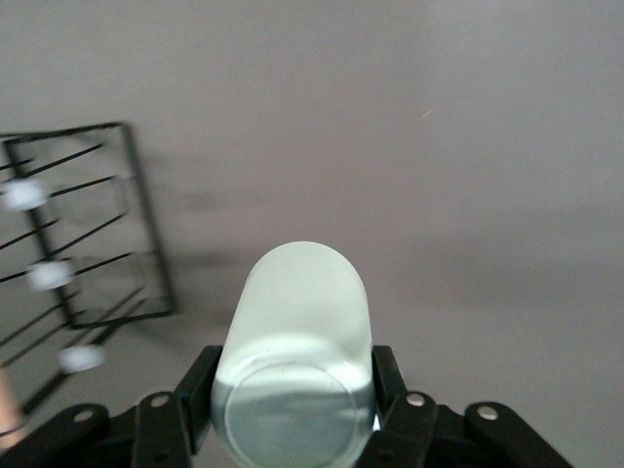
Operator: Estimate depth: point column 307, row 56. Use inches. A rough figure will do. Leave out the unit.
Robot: 15
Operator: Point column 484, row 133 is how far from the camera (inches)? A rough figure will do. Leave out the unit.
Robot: 16
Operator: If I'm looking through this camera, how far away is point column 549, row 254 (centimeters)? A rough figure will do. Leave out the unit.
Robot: 44
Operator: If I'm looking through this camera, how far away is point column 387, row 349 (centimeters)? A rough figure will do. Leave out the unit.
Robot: 15
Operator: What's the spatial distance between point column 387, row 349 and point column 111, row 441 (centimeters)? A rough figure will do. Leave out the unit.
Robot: 10
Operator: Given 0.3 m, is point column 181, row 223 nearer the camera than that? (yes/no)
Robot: No.
